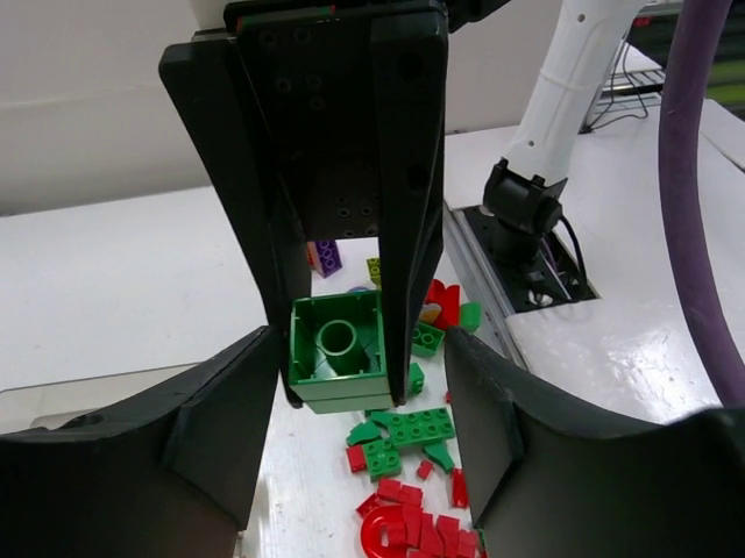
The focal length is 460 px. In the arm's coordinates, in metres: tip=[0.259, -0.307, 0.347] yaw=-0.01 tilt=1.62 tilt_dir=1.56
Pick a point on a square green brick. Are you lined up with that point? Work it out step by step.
Square green brick: at (338, 348)
Spot straight below the gripper: (359, 348)
Offset right in the picture: about -0.008 m
Offset up in the picture: about 0.005 m
Picture right, in the arm's axes = (cos(yaw), sin(yaw)) = (cos(-0.01), sin(-0.01)) = (1.000, -0.010)
Picture up, in the arm's axes = (-sin(yaw), cos(yaw)) = (0.010, 1.000)
Move = offset right * picture right + offset up * picture up = -0.008 * (1.000, -0.010) + 0.005 * (0.010, 1.000) = (-0.008, 0.005) m
Goal = tip + move = (0.259, -0.307) + (-0.008, 0.005) = (0.251, -0.302) m
Length of the move = sqrt((-0.008)^2 + 0.005^2) = 0.009 m
Lined up (within 0.02 m)? 0.009 < 0.02, so yes
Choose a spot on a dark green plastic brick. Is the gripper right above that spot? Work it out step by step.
Dark green plastic brick: at (425, 427)
Spot straight below the gripper: (359, 348)
Offset right in the picture: about 0.047 m
Offset up in the picture: about 0.108 m (measured parallel to the ground, though from here the point appears below the landing spot)
Picture right, in the arm's axes = (cos(yaw), sin(yaw)) = (cos(-0.01), sin(-0.01)) = (1.000, -0.010)
Picture up, in the arm's axes = (-sin(yaw), cos(yaw)) = (0.010, 1.000)
Move = offset right * picture right + offset up * picture up = 0.047 * (1.000, -0.010) + 0.108 * (0.010, 1.000) = (0.048, 0.108) m
Goal = tip + move = (0.259, -0.307) + (0.048, 0.108) = (0.307, -0.199) m
Length of the move = sqrt(0.048^2 + 0.108^2) = 0.118 m
Lined up (within 0.02 m)? 0.118 >= 0.02, so no
